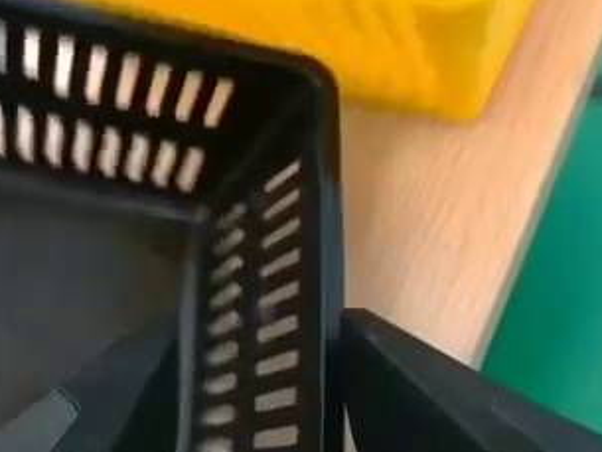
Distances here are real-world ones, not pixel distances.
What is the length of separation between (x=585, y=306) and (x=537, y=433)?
0.227 m

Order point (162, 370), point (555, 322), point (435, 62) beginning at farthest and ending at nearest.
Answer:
point (555, 322) → point (435, 62) → point (162, 370)

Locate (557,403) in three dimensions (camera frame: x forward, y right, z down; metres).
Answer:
(0.262, 0.098, 0.069)

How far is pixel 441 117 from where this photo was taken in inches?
6.18

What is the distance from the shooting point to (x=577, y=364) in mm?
266

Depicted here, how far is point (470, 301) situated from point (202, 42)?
75 mm

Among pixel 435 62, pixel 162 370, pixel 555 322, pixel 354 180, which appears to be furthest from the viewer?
pixel 555 322

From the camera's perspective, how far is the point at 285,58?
0.126 metres

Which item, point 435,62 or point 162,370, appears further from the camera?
point 435,62

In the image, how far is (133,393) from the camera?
7.0cm

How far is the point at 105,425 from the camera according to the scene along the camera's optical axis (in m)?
0.063

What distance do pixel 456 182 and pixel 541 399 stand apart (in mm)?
151

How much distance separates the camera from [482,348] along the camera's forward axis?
0.139 metres

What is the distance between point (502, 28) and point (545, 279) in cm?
17.2

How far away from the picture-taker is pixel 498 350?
0.911ft

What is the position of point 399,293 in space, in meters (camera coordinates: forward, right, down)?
(0.143, 0.021, 0.015)

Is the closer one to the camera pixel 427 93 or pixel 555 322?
pixel 427 93

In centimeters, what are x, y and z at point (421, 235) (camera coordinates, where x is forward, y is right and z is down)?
(14.7, 2.6, 0.2)

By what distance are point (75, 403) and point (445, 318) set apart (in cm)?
8.8

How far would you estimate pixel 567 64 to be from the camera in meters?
0.152

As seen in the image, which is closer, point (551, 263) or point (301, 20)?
point (301, 20)

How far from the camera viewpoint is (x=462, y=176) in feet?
0.490
